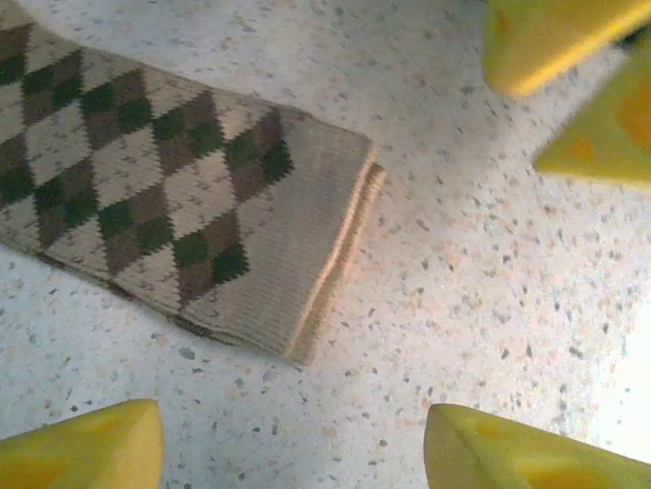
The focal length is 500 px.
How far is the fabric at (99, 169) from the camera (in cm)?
17.7
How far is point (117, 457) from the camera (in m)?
0.073
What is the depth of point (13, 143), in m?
0.181
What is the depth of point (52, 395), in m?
0.167
